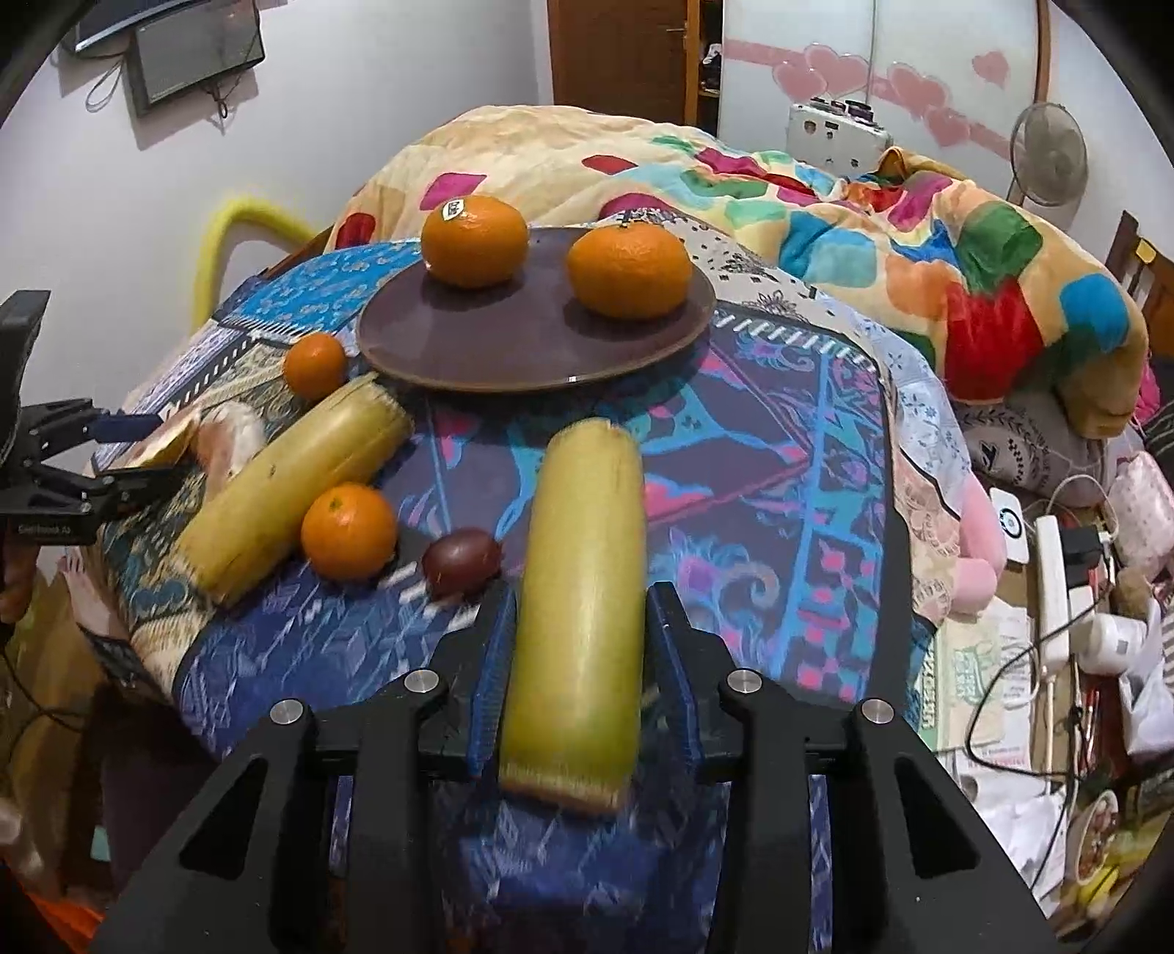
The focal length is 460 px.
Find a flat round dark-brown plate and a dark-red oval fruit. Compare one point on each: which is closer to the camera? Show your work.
Flat round dark-brown plate: pixel (535, 332), depth ≈ 22.5 cm
Dark-red oval fruit: pixel (461, 561), depth ≈ 13.4 cm
Depths: 13.4 < 22.5
Closer: dark-red oval fruit
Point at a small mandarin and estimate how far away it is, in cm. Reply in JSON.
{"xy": [348, 530], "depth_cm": 12.8}
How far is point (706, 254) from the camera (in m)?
0.37
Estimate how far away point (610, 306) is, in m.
0.21
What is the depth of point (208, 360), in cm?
26.2
